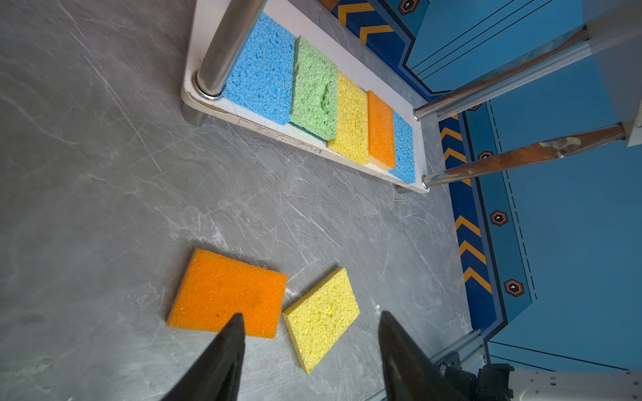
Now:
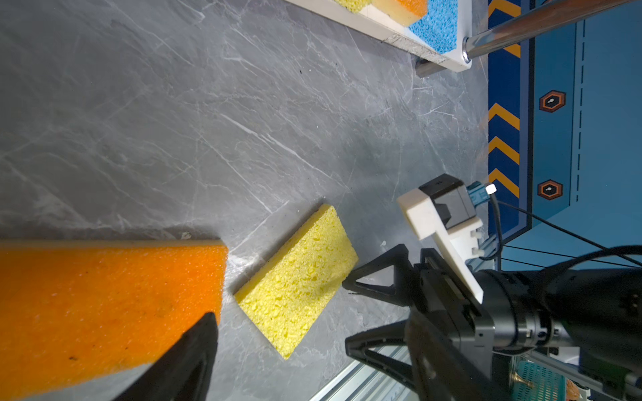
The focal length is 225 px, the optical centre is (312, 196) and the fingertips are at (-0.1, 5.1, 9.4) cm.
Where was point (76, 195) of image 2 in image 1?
[227, 234]
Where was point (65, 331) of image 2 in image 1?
[217, 299]
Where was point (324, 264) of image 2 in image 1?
[337, 307]
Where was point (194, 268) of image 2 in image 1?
[272, 283]
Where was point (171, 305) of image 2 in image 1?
[259, 302]
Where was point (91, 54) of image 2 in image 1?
[246, 174]
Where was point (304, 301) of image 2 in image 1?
[323, 330]
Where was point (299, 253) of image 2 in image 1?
[323, 293]
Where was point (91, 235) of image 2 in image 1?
[228, 255]
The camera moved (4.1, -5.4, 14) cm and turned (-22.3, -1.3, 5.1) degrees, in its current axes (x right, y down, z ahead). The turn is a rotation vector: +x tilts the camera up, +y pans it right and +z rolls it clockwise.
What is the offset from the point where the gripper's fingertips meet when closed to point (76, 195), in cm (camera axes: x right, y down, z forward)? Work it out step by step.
Same point in image 1: (227, 234)
Lens distortion: small
With the camera's turn undone = (227, 234) rotated by (22.3, 1.3, -5.1) degrees = (232, 153)
Shift in x = 232 - 76 = 156 px
Pixels from centre = 232 - 312 = -80 px
Depth = (focal length · move right - pixels from centre · move ahead) / shift = (225 · 4.1 - (-80) · 14) / 156 = (922.5 - (-1120)) / 156 = 2042.5 / 156 = 13.1 cm
Right of the camera = (x - centre x) · depth / focal length = (76 - 312) · 13.1 / 225 = -13.7 cm
Down from the camera = (y - centre y) · depth / focal length = (195 - 196) · 13.1 / 225 = -0.1 cm
From the fingertips = (right, down, depth) - fingertips = (-13.7, -0.1, 13.1) - (-0.1, 5.1, 9.4) = (-13.6, -5.2, 3.7) cm
Between the fingers? no
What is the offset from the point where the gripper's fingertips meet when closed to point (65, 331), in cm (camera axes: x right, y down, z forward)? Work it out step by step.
Same point in image 1: (217, 299)
Lens distortion: small
With the camera's turn undone = (217, 299) rotated by (22.3, 1.3, -5.1) degrees = (237, 211)
Shift in x = 237 - 65 = 172 px
Pixels from centre = 237 - 312 = -75 px
Depth = (focal length · move right - pixels from centre · move ahead) / shift = (225 · 4.1 - (-75) · 14) / 172 = (922.5 - (-1050)) / 172 = 1972.5 / 172 = 11.5 cm
Right of the camera ≈ -12.7 cm
Down from the camera ≈ 6.5 cm
From the fingertips = (right, down, depth) - fingertips = (-12.7, 6.5, 11.5) - (-0.1, 5.1, 9.4) = (-12.6, 1.4, 2.1) cm
Between the fingers? no
